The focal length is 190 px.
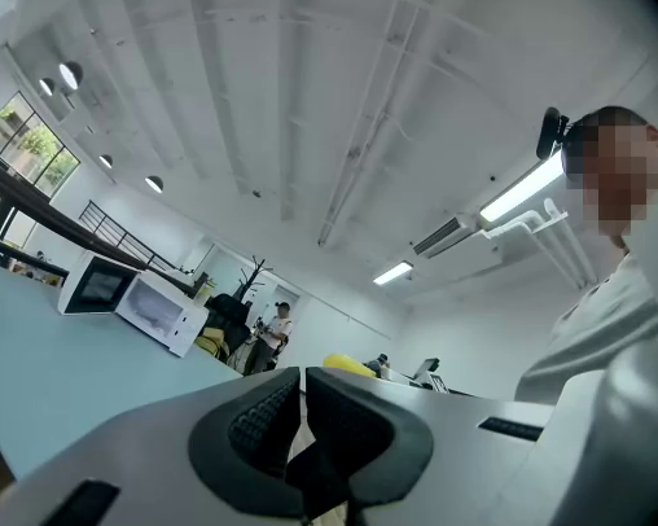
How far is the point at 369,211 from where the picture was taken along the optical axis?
133.50 inches

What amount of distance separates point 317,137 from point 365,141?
2.946 ft

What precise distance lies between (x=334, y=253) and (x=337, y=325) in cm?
180.8

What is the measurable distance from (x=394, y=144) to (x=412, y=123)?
0.356m

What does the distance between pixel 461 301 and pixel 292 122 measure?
4.284 meters

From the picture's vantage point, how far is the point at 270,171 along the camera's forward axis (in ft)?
12.380

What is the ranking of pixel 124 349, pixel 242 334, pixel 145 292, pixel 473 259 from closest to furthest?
pixel 124 349, pixel 145 292, pixel 242 334, pixel 473 259

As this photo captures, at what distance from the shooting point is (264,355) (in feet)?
9.836

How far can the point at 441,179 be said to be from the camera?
222.5cm

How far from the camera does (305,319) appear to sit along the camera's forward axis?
4472mm

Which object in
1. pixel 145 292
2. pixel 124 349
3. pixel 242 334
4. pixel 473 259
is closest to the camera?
pixel 124 349

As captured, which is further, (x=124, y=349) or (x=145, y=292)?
(x=145, y=292)

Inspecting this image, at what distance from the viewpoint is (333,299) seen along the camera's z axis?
4711mm

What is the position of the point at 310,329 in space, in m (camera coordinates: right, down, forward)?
(-0.418, 1.565, 4.418)

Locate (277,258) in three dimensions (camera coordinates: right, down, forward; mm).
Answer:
(-1266, -120, 4752)

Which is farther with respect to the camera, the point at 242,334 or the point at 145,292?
the point at 242,334

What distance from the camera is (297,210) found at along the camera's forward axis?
4.598 meters

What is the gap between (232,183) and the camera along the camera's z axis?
4.792 metres

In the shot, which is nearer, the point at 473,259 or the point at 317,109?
the point at 317,109

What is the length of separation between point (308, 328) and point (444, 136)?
4253 mm

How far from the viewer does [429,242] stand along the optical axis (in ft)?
7.729

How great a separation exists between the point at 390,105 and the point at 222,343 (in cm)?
266.0

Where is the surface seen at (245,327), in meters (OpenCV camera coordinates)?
(-0.691, 0.540, 1.491)
